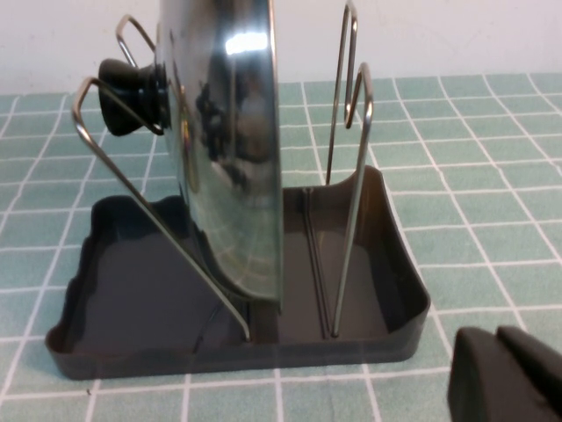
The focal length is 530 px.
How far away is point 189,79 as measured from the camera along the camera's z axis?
0.189m

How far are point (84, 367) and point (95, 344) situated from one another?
0.030m

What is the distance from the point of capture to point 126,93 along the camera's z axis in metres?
0.256

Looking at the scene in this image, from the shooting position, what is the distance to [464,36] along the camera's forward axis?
601 mm

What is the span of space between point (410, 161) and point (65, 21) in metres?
0.366

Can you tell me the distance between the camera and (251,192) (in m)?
0.199

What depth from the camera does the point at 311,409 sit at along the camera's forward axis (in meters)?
0.294

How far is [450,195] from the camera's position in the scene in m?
0.451

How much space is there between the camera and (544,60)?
2.074 ft

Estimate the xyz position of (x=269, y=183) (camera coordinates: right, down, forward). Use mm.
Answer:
(-4, -14, 194)

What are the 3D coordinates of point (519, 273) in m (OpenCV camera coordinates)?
(0.170, 0.036, 0.381)

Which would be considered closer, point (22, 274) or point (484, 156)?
point (22, 274)

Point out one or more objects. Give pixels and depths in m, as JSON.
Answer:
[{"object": "shiny pot lid", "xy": [228, 149], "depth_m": 0.190}, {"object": "rack", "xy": [132, 289], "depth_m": 0.356}]

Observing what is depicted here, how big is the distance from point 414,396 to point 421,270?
105 mm

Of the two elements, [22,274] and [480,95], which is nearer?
[22,274]

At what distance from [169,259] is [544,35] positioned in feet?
1.661

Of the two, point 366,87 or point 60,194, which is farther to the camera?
point 60,194

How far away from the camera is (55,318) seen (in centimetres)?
33.4
